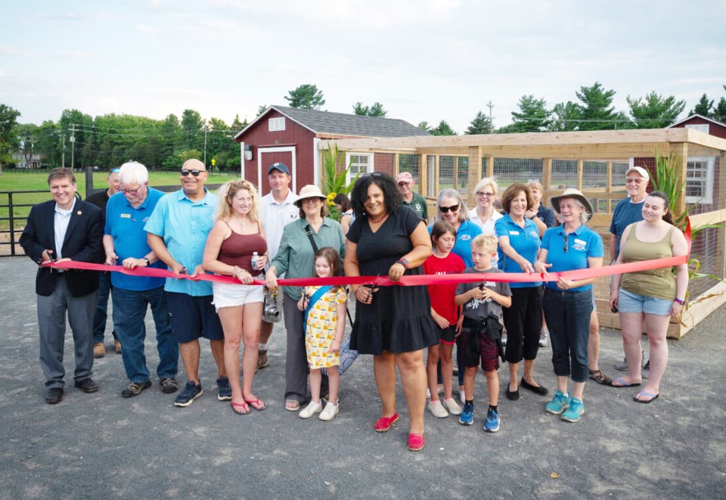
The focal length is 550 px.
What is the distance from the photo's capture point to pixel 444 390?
168 inches

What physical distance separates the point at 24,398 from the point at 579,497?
4196 millimetres

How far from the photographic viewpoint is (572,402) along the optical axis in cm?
407

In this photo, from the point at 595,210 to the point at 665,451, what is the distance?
13359 millimetres

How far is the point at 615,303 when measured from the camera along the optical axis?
15.8 ft

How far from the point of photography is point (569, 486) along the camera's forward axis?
10.3 ft

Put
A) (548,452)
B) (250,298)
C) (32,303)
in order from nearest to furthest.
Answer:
(548,452)
(250,298)
(32,303)

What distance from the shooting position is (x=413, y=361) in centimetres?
358

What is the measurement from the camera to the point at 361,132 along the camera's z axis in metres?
18.4

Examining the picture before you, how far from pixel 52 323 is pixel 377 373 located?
2.72 m

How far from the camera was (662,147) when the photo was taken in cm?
859

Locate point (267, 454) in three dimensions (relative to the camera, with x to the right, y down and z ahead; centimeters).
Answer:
(-61, 131, 352)

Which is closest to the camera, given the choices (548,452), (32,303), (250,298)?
(548,452)

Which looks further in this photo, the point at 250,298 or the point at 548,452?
the point at 250,298

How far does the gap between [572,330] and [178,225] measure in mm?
3078

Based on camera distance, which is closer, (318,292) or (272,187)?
(318,292)

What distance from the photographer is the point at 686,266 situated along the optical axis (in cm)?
447

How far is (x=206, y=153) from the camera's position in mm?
73312

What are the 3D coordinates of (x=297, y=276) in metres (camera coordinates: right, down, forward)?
(-0.51, 0.21, 4.27)

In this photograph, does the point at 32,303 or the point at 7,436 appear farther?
the point at 32,303

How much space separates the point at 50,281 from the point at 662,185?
6.07m

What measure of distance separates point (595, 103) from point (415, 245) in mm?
48266

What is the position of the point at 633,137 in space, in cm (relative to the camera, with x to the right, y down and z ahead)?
(315, -131, 641)
